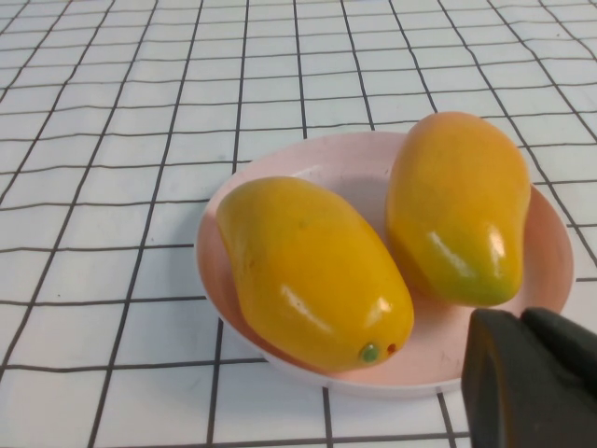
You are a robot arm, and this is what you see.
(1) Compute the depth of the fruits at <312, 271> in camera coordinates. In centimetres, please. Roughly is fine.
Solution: 21 centimetres
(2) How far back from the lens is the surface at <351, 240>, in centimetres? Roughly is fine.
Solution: 23 centimetres
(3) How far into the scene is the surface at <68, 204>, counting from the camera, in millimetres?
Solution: 347 millimetres
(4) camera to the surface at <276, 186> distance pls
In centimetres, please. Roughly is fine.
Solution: 25 centimetres
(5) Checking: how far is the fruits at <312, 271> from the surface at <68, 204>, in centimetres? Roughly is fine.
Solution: 20 centimetres
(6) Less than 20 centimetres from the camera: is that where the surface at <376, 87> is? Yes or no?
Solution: No
